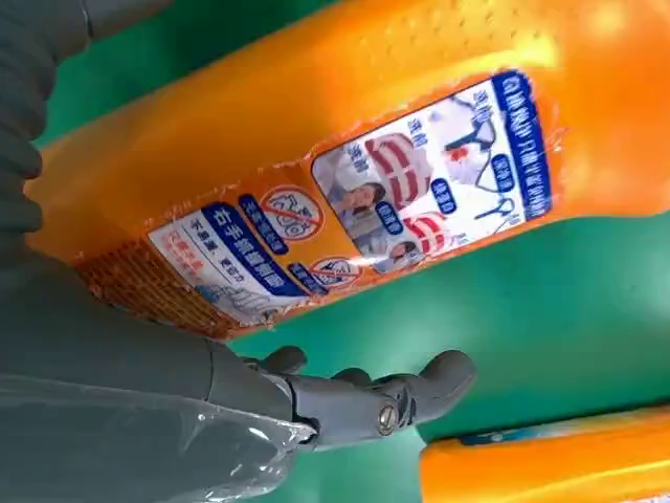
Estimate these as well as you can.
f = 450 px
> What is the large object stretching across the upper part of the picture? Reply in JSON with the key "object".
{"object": "orange bottle"}
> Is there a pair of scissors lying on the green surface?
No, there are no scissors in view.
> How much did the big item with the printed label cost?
Can't tell from the photo.
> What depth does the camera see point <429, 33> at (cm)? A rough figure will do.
approx. 10 cm
